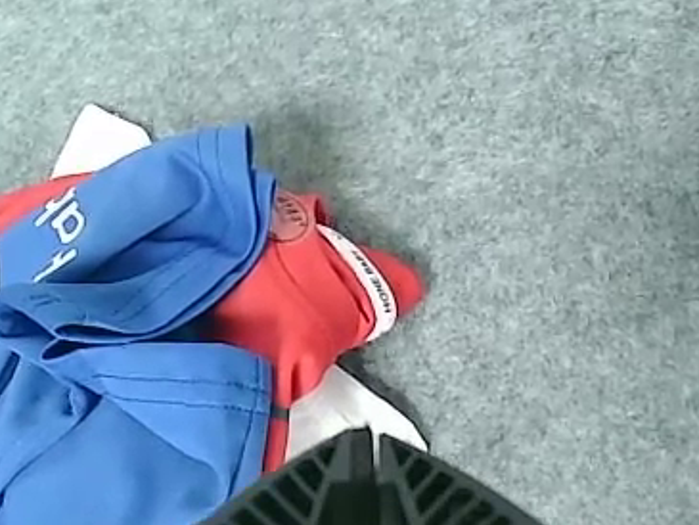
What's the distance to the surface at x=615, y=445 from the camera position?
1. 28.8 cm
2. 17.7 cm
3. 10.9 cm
1
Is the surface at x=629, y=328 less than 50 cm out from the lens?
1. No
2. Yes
2
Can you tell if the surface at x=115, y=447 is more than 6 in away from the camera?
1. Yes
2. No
1
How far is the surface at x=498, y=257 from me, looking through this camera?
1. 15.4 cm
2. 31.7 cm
2
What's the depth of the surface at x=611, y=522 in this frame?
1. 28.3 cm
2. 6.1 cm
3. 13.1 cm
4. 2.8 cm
1
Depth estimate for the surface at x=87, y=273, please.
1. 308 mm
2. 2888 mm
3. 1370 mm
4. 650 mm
1
